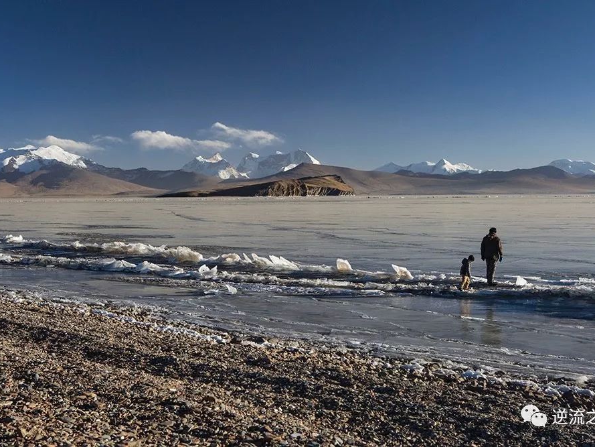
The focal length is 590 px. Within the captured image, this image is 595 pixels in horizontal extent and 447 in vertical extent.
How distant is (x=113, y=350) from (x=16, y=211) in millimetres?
56483

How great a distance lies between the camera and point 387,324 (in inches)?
376

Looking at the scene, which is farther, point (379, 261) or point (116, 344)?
point (379, 261)

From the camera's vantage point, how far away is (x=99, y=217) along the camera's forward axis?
43.6m

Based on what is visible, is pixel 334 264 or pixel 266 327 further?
pixel 334 264

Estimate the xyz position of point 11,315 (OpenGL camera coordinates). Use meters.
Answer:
(-4.41, -1.42, -9.13)

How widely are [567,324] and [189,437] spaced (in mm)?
7187

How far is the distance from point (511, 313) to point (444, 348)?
2962 mm

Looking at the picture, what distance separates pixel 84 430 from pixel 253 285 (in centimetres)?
901

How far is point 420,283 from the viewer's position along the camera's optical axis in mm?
13282

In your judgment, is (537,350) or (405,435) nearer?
(405,435)

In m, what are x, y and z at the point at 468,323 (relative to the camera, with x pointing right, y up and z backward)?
(2.77, -1.62, -9.50)

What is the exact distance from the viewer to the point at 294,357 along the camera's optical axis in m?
7.09

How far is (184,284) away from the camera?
13.7 metres

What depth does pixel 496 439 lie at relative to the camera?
4.70 metres

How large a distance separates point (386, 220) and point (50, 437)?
3480 centimetres

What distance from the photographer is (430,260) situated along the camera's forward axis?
17.4 metres

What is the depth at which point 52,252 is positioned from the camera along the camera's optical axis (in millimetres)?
20530

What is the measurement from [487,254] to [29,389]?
10082 mm

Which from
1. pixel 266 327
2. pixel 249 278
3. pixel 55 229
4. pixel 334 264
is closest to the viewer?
pixel 266 327

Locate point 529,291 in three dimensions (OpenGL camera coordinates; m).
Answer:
(4.73, -1.39, -11.91)

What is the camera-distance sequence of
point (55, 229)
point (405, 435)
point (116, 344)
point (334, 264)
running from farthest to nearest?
1. point (55, 229)
2. point (334, 264)
3. point (116, 344)
4. point (405, 435)

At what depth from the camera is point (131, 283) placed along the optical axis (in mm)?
13917
